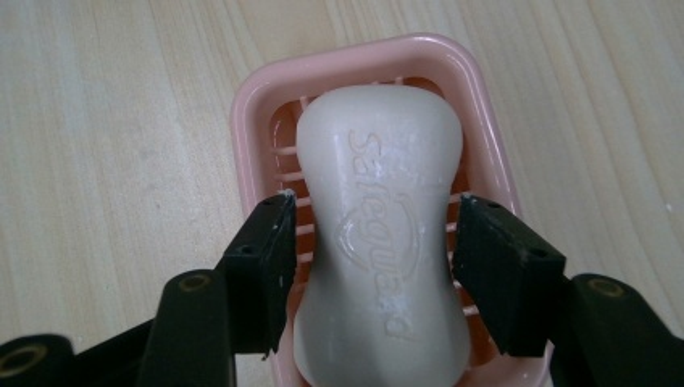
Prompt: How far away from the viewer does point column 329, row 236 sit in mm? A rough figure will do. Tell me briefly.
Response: About 83 mm from the camera.

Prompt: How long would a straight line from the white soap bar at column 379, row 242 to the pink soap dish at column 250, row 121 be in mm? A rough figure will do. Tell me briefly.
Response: 62 mm or so.

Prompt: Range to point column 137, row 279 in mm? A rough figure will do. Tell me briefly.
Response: It's 141 mm away.

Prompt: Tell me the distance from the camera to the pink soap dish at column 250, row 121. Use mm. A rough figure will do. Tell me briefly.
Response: 114 mm, roughly.

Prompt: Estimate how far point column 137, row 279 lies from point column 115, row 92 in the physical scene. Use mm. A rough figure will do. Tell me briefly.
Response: Looks like 81 mm.

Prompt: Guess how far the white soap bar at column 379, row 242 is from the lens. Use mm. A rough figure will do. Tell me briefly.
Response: I'd say 80 mm.

